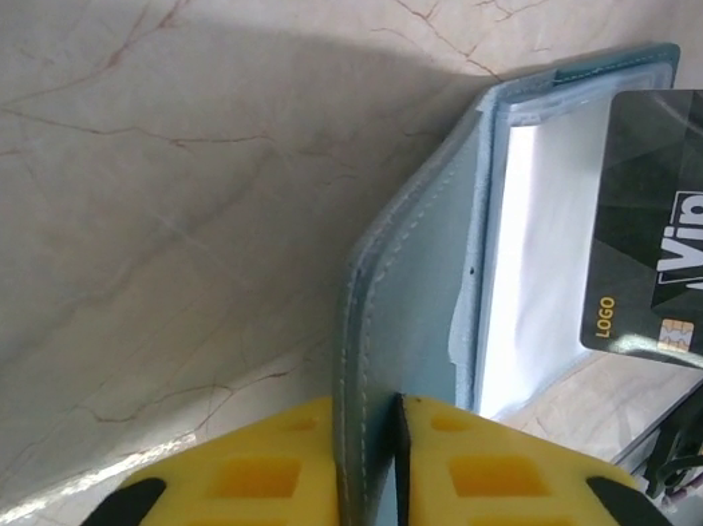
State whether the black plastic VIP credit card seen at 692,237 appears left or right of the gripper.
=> right
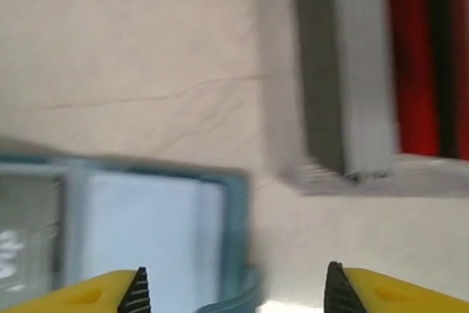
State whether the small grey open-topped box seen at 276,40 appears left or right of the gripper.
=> right
